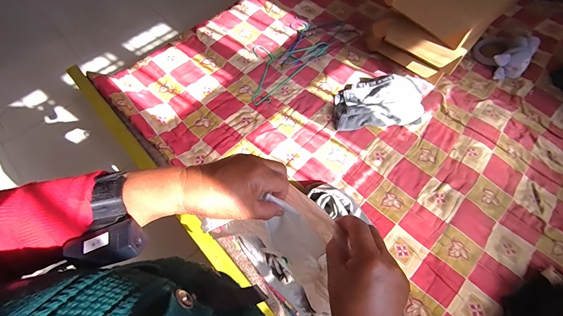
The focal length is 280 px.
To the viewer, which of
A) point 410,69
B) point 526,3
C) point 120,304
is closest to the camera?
point 120,304

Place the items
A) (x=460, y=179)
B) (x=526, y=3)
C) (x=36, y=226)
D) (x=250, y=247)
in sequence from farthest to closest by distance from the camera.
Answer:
(x=526, y=3) > (x=460, y=179) > (x=250, y=247) > (x=36, y=226)

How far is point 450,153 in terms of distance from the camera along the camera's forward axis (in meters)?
0.873

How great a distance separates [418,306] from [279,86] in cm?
78.0

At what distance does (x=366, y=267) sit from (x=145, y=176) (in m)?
0.238

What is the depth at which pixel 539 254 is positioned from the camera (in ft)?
2.420

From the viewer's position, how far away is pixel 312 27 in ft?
3.739

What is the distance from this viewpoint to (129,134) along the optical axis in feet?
2.739

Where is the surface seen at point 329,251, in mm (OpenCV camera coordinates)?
(52, 101, 304)

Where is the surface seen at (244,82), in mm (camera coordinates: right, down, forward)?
(-133, -273, 1017)

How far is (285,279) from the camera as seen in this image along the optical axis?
0.687 metres

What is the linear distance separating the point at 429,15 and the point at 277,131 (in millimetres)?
581

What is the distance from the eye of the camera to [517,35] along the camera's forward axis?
1.045 meters

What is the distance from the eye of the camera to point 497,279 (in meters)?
0.718

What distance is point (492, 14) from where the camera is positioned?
0.861 metres

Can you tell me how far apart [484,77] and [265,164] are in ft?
3.452

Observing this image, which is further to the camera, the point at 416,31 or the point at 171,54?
the point at 171,54

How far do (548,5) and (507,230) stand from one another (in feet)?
3.425

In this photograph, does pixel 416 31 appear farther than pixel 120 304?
Yes

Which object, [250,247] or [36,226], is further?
[250,247]

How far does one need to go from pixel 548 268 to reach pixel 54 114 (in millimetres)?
2186

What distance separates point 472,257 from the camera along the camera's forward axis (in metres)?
0.731

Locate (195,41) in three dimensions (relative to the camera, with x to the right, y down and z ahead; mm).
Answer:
(-337, -456, 1102)
